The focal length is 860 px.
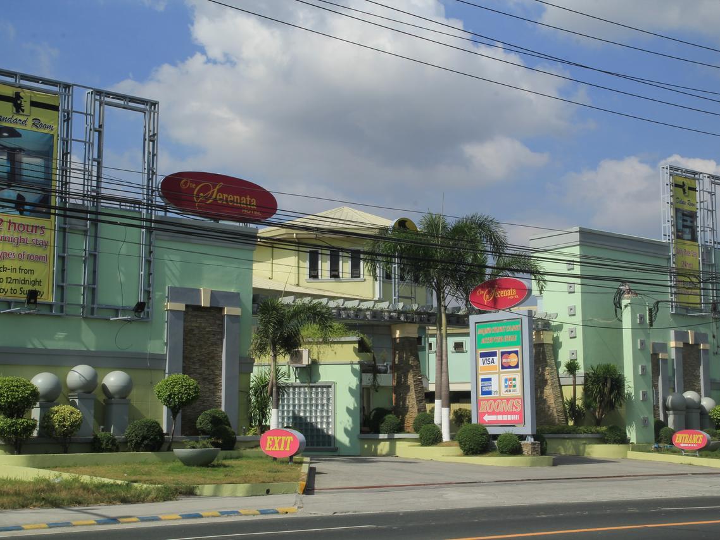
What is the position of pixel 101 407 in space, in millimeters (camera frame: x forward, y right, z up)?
(29096, -8739, -4648)

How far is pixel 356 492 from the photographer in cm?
2306

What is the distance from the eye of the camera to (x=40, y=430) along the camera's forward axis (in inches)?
1062

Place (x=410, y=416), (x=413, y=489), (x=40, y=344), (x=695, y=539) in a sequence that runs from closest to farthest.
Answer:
(x=695, y=539), (x=413, y=489), (x=40, y=344), (x=410, y=416)

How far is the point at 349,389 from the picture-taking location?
36998mm

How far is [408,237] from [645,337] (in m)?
15.4

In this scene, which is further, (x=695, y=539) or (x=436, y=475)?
(x=436, y=475)

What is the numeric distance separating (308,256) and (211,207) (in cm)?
2440

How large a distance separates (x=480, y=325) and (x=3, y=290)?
58.4 feet

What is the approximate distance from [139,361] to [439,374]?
1247 cm

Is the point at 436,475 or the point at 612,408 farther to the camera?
the point at 612,408

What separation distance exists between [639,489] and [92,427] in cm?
1733

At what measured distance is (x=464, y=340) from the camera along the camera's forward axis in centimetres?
4961

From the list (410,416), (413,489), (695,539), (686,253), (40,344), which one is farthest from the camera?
(686,253)

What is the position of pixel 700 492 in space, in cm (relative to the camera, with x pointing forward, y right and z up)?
(2490, 981, -642)

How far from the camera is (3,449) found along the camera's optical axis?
85.5 ft

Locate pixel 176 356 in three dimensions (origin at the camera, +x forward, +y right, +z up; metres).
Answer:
(30.88, -6.56, -3.09)

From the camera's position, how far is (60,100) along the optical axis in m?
29.6

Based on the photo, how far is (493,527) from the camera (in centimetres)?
1593

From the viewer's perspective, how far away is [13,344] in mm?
27938

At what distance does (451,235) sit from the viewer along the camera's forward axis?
35840mm

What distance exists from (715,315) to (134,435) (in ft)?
112

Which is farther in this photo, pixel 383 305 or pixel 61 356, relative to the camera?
pixel 383 305
